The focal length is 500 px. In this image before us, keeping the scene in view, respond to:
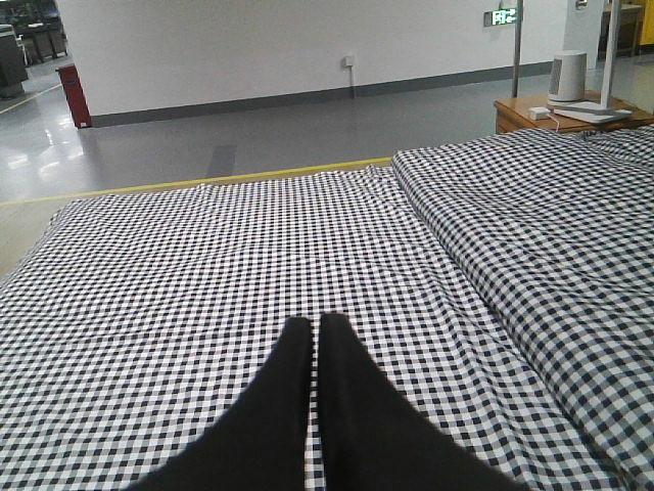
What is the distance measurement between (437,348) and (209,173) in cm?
265.9

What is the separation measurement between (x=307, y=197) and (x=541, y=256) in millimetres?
668

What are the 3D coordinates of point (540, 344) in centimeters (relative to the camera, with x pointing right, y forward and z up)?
(30.7, 69.5, -16.4)

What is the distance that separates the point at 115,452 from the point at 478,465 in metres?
0.718

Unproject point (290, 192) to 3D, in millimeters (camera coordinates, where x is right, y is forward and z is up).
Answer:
(-67, 1415, 87)

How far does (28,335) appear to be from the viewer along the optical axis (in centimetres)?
93.6

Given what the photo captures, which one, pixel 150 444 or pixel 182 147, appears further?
pixel 182 147

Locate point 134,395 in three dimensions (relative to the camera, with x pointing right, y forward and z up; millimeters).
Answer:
(-268, 759, -255)

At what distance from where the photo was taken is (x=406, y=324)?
0.836 metres

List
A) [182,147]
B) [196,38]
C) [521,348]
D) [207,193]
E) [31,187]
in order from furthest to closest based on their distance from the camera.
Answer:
[196,38] > [182,147] > [31,187] > [207,193] > [521,348]

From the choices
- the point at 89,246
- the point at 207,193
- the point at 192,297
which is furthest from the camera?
the point at 207,193

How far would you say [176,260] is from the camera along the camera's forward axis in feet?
3.703

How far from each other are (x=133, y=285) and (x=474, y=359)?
0.686 metres

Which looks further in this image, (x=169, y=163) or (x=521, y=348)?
(x=169, y=163)

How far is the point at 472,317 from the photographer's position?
830mm

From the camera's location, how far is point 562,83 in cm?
188.6

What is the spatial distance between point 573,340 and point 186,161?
3.174 m

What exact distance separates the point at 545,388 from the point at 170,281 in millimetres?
714

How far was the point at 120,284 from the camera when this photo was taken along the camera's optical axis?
106.1 centimetres

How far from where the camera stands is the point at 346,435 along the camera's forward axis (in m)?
0.071

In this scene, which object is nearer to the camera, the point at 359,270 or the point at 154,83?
the point at 359,270

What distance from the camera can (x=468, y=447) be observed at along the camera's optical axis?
0.614 meters

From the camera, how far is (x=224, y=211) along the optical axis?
1353 mm
